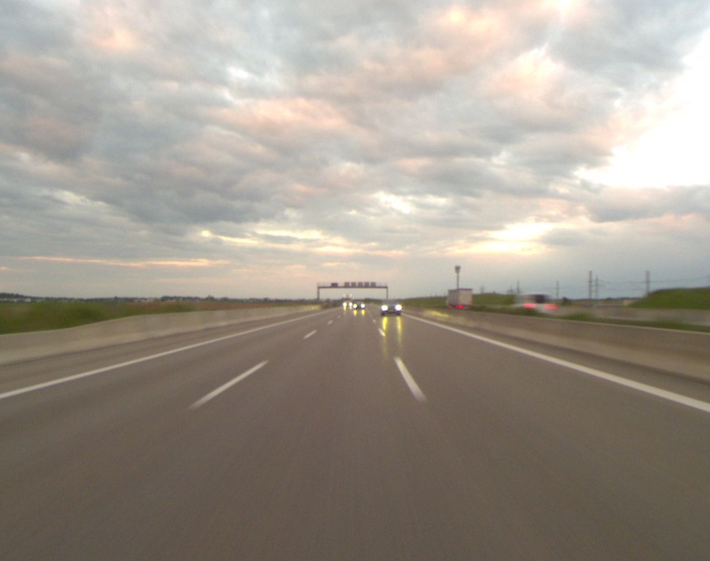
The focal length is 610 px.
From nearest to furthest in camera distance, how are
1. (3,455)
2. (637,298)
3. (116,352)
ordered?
(3,455) → (116,352) → (637,298)

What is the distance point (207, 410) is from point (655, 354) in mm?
8706

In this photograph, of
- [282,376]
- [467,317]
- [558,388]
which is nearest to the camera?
[558,388]

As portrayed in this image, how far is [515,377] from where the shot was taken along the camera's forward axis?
1239 centimetres

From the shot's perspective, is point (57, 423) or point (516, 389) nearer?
point (57, 423)

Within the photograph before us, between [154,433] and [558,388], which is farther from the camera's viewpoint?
[558,388]

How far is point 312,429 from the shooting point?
796cm

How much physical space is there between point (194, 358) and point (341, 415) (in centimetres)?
1098

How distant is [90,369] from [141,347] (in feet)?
26.2

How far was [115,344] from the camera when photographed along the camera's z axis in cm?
2421

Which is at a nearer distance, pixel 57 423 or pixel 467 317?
pixel 57 423

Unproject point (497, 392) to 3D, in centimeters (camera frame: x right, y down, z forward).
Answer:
(248, 196, 1059)

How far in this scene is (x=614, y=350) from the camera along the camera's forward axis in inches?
554

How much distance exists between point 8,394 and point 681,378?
12731mm

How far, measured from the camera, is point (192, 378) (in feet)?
44.9

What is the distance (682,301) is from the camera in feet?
181

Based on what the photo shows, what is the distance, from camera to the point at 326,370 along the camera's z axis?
14648 mm

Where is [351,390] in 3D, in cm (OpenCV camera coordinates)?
(-9, 205, 1130)

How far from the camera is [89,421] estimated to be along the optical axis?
8.92 metres

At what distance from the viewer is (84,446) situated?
289 inches

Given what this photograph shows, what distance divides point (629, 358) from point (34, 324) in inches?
837

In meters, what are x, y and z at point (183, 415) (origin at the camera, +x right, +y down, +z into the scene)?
(-2.64, 2.07, 9.23)

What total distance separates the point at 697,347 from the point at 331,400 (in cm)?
646
